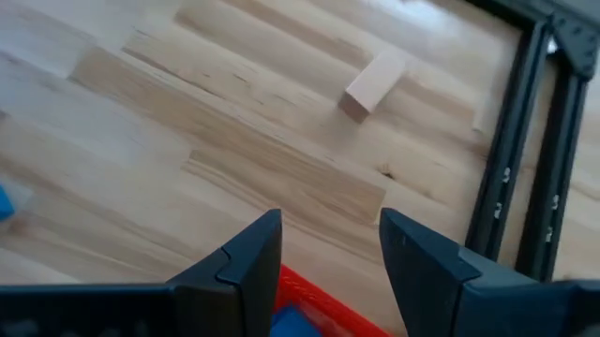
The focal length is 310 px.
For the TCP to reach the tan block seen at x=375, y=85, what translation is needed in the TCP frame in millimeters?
right 50 millimetres, up 31 millimetres, forward 181 millimetres

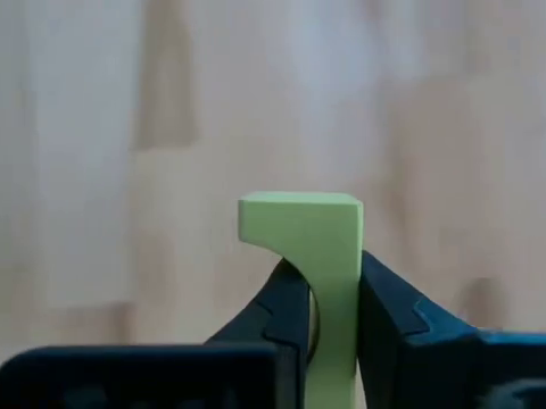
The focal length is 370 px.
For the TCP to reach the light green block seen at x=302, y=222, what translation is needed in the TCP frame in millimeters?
left 8 millimetres, up 22 millimetres, back 16 millimetres

